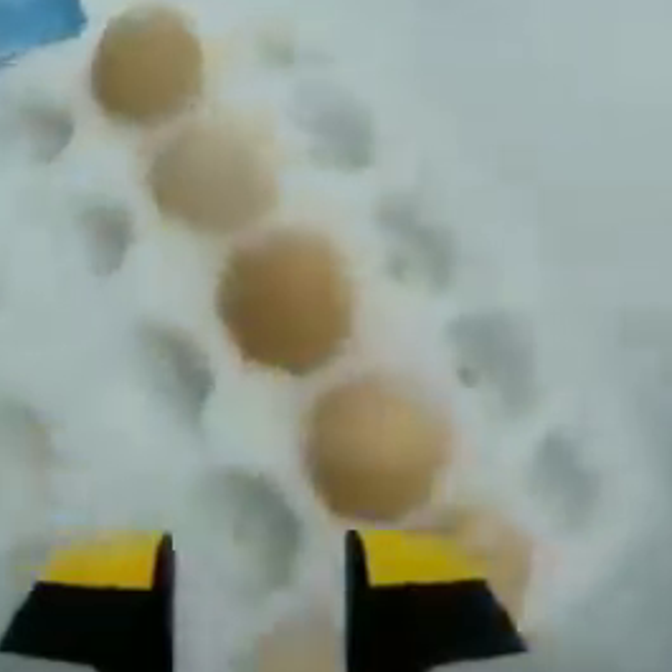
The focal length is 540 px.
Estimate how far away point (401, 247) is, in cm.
17.9
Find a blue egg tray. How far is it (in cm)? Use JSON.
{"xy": [26, 6], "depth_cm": 21.4}
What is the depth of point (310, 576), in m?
0.125
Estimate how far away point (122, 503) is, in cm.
13.2
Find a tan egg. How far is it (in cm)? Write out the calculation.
Pixel: (285, 297)
Opposite edges: (261, 240), (312, 367)
Span in the image = √((312 − 261)² + (367 − 240)²) = 137 px
Real span ≈ 4.0 cm
Depth = focal length × real span / span in the image = 540 × 4.0 / 137 = 15.8 cm
